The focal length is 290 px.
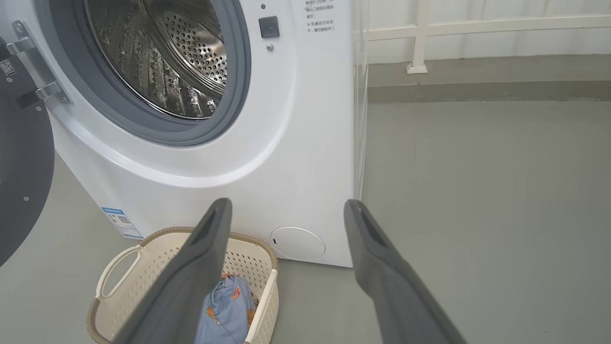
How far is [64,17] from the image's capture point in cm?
39.4

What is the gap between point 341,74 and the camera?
33.3 cm

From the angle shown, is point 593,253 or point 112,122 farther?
point 593,253

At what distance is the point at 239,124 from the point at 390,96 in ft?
2.809

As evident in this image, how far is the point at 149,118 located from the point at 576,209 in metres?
0.896

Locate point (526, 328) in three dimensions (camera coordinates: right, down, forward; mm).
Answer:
(355, 252, 466)

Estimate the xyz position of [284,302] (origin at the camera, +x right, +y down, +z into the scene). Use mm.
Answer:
(-40, 252, 539)

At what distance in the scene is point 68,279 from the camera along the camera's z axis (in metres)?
0.617

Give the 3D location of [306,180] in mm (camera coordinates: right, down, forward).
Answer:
(1, 13, 439)

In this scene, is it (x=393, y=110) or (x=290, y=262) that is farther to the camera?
(x=393, y=110)

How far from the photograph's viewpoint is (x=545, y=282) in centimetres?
52.3

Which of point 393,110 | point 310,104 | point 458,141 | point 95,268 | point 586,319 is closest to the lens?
point 310,104

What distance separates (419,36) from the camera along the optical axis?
1.118 metres

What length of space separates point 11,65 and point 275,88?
1.321ft

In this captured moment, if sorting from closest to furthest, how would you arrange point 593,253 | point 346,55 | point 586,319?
point 346,55, point 586,319, point 593,253

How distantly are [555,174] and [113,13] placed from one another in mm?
1041

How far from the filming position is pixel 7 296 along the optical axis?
591 millimetres

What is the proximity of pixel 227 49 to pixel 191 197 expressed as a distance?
289mm

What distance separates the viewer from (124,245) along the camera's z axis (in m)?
0.689

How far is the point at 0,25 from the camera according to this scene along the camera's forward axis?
1.249 feet

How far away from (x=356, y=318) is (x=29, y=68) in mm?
678

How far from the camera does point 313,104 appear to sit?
361 millimetres
